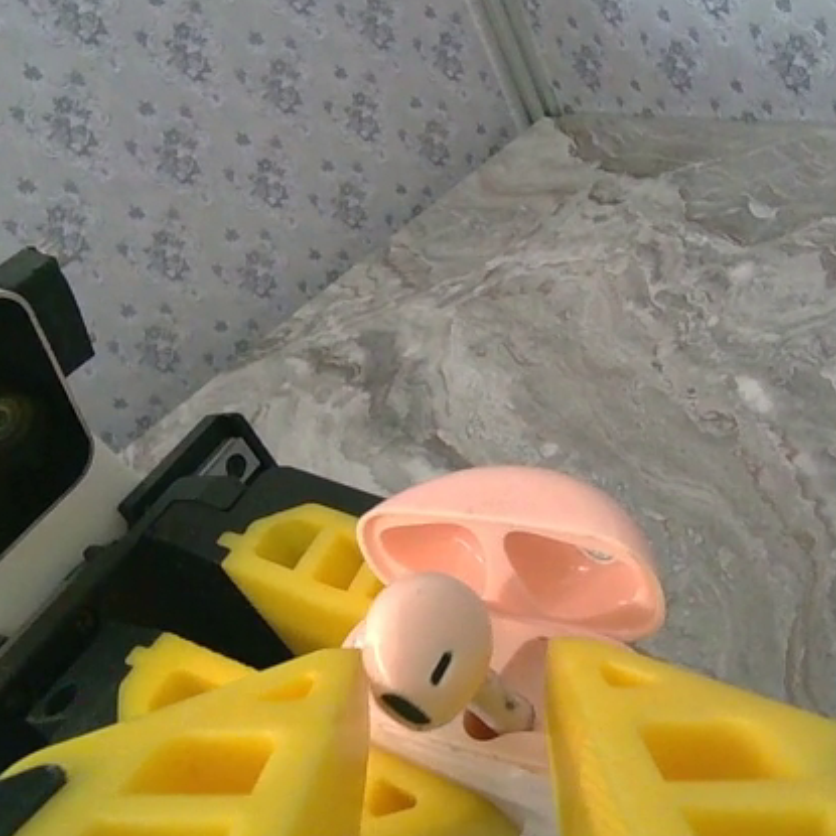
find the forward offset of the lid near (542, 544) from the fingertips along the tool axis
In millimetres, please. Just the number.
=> 20
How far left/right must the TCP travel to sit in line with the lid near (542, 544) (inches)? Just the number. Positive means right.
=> 0.5
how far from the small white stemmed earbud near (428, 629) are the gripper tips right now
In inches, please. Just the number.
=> 0.4
